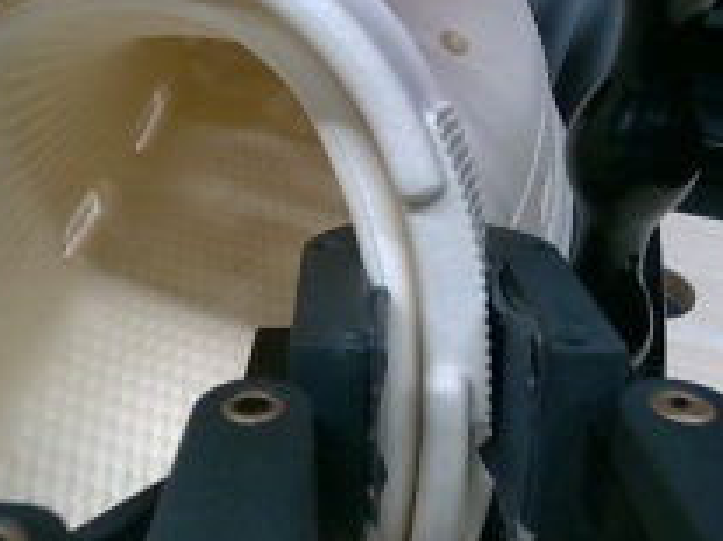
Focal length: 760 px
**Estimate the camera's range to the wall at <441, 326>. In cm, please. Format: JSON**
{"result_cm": 8.7}

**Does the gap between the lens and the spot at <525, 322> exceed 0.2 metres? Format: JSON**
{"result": false}

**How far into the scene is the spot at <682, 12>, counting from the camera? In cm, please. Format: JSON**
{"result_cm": 8.2}

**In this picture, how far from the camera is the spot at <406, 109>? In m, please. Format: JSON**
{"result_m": 0.086}

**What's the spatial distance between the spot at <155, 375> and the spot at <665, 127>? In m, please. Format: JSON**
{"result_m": 0.131}

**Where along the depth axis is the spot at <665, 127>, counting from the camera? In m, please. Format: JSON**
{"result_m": 0.089}

